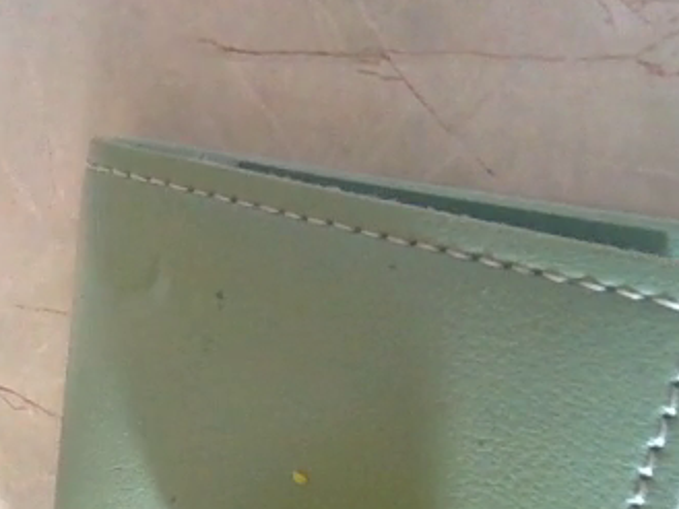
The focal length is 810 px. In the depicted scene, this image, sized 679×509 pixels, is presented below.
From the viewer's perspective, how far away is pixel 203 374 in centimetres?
9.2

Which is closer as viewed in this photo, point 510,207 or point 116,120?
point 510,207

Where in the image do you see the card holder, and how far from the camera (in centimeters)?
[391,421], 8.1 centimeters

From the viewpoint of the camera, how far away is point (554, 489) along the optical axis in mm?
74

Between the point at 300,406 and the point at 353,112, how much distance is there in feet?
0.119

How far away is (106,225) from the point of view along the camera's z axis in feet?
0.323

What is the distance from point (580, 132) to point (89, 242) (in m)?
0.059

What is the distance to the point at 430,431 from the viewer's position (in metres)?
0.079

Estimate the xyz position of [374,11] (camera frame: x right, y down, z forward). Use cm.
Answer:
(0.4, -2.8, 9.7)

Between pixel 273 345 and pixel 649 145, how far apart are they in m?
0.043

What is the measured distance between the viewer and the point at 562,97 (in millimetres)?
90

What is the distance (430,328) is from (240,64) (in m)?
0.046

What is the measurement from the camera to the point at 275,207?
8.6 cm

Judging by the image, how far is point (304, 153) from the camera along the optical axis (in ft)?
0.337

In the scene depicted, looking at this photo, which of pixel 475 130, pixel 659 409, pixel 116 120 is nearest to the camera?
pixel 659 409

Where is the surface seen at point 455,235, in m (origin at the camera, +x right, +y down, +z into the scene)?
(0.010, -0.002, 0.077)

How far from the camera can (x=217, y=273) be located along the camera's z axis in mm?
90

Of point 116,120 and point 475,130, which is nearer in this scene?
point 475,130
